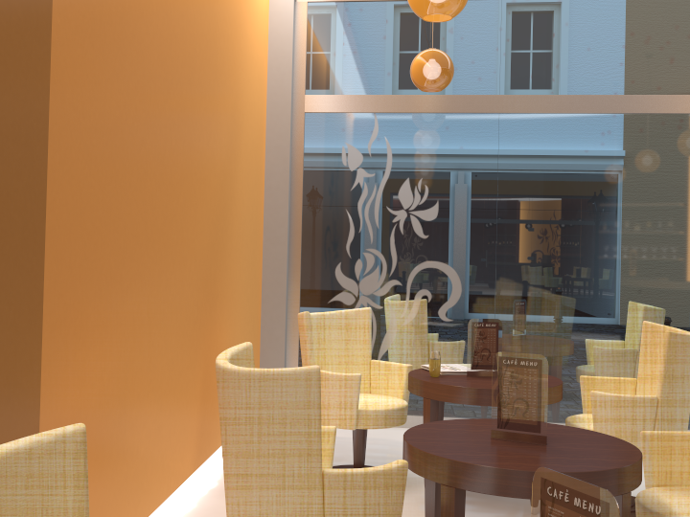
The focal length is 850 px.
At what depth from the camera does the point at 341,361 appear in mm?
5573

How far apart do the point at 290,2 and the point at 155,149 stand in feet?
10.6

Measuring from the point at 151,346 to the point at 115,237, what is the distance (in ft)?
2.39

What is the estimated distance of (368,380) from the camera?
5586 mm

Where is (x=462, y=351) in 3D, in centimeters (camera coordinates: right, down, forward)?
(92, 73, 675)

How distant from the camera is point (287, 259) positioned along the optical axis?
22.4 feet

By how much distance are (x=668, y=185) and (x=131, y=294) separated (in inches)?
179

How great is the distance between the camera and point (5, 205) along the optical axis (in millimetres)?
2509

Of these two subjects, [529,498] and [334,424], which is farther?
[334,424]

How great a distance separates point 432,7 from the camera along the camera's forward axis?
12.9ft

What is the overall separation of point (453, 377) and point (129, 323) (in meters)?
2.03

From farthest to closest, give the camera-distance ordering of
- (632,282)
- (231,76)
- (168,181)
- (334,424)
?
(632,282) → (231,76) → (334,424) → (168,181)

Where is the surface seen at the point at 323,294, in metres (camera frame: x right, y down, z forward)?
(-0.17, 0.29, 6.84)

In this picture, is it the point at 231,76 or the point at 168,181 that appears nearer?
the point at 168,181

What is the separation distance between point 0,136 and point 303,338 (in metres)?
2.89

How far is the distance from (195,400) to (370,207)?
2.56m

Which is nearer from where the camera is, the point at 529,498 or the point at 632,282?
the point at 529,498

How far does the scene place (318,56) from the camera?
683 cm

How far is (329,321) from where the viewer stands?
555cm

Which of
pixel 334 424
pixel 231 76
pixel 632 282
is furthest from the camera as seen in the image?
pixel 632 282

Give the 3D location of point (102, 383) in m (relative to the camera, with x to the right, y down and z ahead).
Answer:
(-0.97, 0.50, 3.36)

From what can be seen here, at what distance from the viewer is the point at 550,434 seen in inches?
136

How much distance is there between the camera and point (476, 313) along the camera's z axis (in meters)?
6.74
